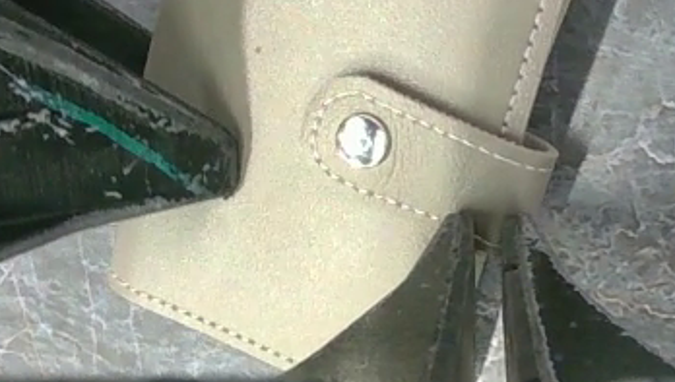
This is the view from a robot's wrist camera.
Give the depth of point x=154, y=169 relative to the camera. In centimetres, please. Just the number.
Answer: 16.0
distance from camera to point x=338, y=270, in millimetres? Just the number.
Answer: 159
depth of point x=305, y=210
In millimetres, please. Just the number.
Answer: 160
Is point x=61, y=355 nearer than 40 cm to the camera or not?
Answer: Yes.
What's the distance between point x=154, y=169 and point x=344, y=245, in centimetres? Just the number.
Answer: 3.7
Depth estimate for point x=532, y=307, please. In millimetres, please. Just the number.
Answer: 97
